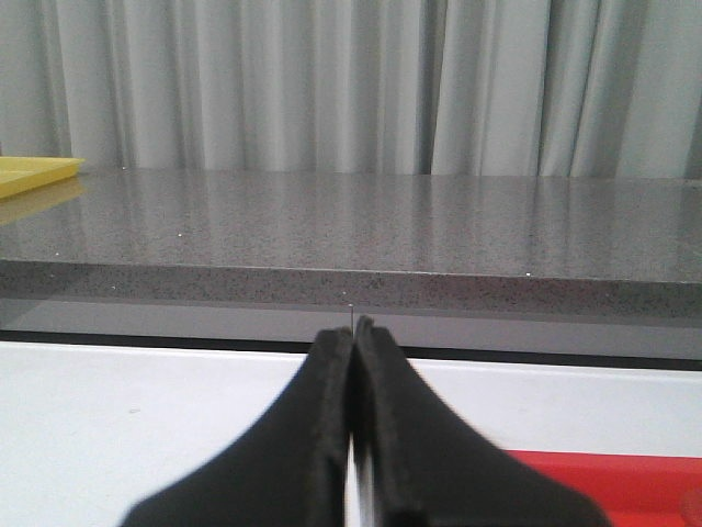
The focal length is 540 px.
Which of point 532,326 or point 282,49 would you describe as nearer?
point 532,326

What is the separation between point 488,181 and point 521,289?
58.3 centimetres

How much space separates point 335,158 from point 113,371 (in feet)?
2.384

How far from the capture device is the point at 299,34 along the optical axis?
1106 mm

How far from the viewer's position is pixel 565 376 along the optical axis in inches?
21.35

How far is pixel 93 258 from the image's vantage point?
59.2 centimetres

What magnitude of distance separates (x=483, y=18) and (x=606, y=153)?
0.387m

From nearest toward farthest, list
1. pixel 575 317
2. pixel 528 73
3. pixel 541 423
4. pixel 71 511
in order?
pixel 71 511
pixel 541 423
pixel 575 317
pixel 528 73

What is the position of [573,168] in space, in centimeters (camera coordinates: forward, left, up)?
(114.7, -46.9, 15.0)

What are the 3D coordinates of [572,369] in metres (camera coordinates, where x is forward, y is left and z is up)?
(0.556, -0.226, -0.134)

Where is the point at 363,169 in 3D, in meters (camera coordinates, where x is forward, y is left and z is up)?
(1.196, -0.026, 0.155)

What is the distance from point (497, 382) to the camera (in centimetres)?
53.1

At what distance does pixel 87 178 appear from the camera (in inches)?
42.65

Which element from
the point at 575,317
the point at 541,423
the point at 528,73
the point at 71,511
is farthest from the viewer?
the point at 528,73

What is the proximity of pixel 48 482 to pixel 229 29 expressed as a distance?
0.940m

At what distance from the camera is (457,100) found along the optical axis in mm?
1136

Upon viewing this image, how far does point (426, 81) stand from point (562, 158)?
12.93 inches

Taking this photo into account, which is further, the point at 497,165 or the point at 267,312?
the point at 497,165

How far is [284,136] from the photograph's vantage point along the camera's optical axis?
1.145 meters

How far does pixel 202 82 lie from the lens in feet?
3.672

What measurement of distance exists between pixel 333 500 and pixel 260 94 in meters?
1.137

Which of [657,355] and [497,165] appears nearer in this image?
[657,355]

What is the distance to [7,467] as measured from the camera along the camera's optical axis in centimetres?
41.1
